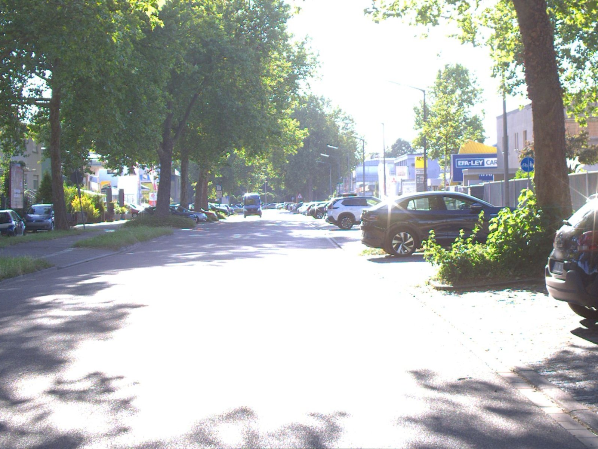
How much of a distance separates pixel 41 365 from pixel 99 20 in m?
25.2

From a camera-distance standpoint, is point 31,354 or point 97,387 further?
point 31,354

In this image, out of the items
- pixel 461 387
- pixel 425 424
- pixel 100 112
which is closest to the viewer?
pixel 425 424

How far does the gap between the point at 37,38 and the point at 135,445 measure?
37.2m

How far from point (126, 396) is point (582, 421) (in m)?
3.31

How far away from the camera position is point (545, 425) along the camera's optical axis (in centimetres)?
840

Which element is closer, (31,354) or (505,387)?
(505,387)

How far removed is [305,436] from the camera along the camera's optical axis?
26.0 feet

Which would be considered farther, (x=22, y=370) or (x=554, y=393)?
(x=22, y=370)

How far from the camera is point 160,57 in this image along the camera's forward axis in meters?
57.6

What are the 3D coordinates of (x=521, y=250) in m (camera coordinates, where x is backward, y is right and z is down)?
(-20.06, 3.49, 0.41)

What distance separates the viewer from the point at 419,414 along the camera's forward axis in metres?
8.80

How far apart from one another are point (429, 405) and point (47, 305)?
10.4 m

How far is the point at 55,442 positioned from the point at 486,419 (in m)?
2.89

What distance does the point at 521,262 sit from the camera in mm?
20128

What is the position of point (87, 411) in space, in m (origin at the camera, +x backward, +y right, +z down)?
(-8.81, -1.46, 1.28)

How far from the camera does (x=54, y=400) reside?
928cm

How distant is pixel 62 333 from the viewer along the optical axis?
47.1ft

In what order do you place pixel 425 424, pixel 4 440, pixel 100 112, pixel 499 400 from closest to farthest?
pixel 4 440 → pixel 425 424 → pixel 499 400 → pixel 100 112

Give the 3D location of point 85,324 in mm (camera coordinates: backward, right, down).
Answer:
(-15142, -2523, 1179)

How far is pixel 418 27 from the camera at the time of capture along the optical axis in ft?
84.0

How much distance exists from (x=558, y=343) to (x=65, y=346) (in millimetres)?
4933

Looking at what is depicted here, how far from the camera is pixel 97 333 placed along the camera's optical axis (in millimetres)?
14166
